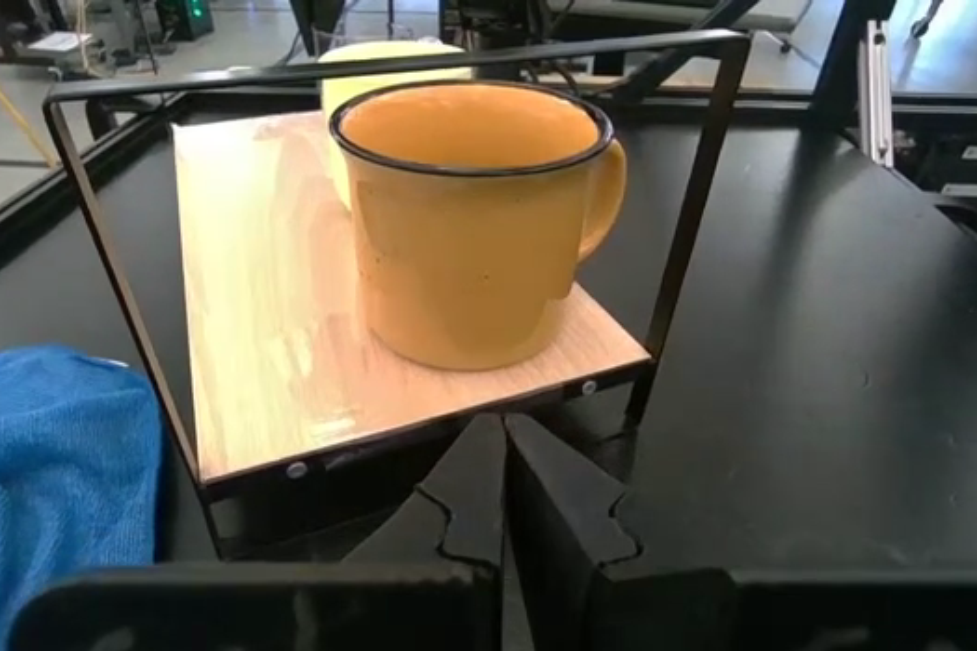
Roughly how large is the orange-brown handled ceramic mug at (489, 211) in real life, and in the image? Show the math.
Real size ≈ 13.5 cm
Endpoints: (466, 83), (516, 361)
Size in the image = √((516 − 466)² + (361 − 83)²) = 282 px
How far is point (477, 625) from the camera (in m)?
0.036
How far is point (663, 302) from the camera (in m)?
0.256
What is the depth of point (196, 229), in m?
0.366
